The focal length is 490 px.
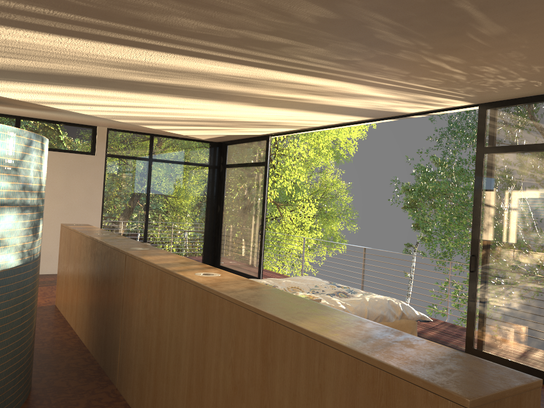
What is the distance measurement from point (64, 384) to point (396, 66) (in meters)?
3.13

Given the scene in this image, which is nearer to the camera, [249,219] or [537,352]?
[537,352]

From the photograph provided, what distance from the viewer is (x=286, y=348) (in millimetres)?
1751

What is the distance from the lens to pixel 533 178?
163 inches

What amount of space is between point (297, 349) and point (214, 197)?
8.13 metres

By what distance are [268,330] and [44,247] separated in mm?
7238

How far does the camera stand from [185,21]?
145 cm

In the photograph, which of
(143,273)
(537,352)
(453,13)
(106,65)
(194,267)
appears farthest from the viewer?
(537,352)

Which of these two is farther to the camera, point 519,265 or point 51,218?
point 51,218

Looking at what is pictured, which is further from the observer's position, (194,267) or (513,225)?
(513,225)

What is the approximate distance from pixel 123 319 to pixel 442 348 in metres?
2.60

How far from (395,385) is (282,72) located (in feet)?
5.18

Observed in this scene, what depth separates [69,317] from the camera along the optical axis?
17.2 ft

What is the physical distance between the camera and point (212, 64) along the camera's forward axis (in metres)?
2.11

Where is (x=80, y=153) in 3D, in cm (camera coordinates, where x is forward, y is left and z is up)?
(841, 319, 84)

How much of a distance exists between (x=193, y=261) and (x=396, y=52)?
1.90 meters

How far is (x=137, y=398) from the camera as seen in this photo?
125 inches

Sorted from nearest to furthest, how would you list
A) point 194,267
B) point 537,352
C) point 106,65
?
1. point 106,65
2. point 194,267
3. point 537,352

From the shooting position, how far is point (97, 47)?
1.71 metres

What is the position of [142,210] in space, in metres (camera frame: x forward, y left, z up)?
(9.01, 2.32, -0.11)

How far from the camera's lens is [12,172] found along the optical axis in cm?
291

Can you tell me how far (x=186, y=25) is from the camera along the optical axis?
1.49m

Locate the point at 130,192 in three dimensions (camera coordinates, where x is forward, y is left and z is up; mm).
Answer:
(8877, 2508, 204)
